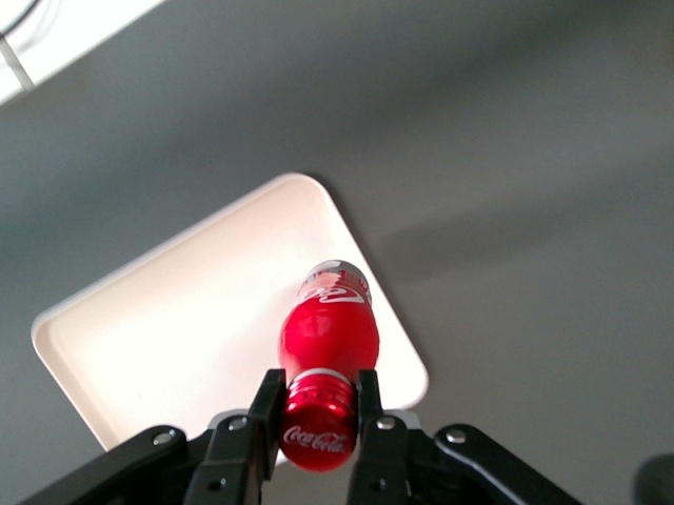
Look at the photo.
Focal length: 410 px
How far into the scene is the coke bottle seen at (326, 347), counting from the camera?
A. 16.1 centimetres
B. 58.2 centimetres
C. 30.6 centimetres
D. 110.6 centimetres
A
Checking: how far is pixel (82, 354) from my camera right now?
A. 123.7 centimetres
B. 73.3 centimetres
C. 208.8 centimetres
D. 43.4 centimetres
D
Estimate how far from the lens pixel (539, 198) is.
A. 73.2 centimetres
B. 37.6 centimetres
B
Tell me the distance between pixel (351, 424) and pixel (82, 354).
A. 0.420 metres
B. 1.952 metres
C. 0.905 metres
A
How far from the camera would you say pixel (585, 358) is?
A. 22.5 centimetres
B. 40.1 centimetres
B
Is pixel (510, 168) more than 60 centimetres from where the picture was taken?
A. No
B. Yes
A
